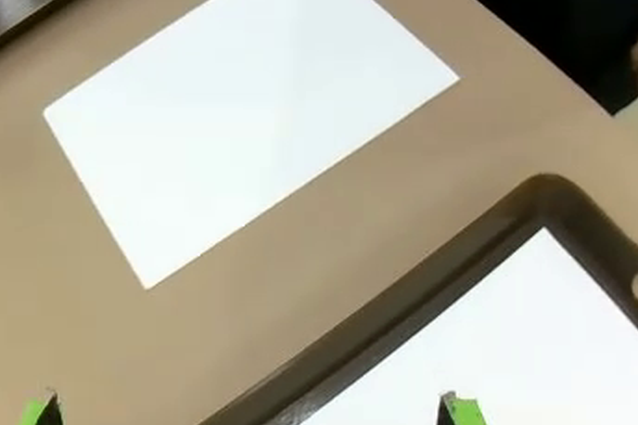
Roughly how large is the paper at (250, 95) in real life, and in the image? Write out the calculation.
Real size ≈ 29.7 cm
Opposite edges: (92, 201), (381, 9)
Size in pixels = √((381 - 92)² + (201 - 9)²) = 347 px
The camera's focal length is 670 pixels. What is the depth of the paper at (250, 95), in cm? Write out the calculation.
Distance from the camera = focal length · real size / size in pixels = 670 · 29.7 / 347 = 57.3 cm
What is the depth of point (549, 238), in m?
0.439
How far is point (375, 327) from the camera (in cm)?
43.5
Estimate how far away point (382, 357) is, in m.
0.431
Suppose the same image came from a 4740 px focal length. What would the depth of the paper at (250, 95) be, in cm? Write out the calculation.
Distance from the camera = focal length · real size / size in pixels = 4740 · 29.7 / 347 = 405.7 cm
